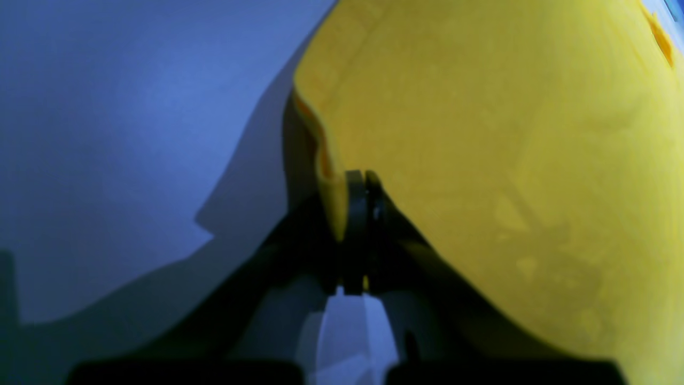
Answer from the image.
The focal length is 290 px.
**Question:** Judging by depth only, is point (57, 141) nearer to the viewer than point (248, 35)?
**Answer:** yep

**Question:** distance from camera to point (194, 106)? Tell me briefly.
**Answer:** Point (194, 106) is at a depth of 11.3 centimeters.

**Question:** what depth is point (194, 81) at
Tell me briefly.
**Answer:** Point (194, 81) appears at a camera distance of 11.5 centimeters.

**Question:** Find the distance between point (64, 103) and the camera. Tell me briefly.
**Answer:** Point (64, 103) has a depth from the camera of 9.7 centimeters.

